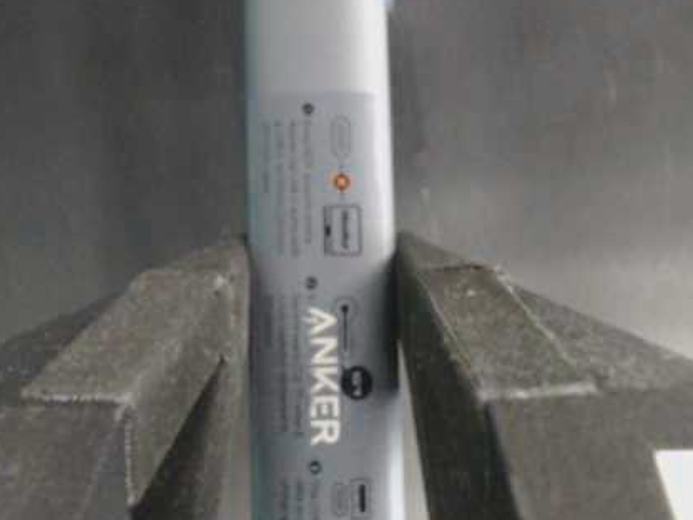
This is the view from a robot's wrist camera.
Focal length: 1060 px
the point at (338,156) or the point at (479,245) in front = the point at (338,156)
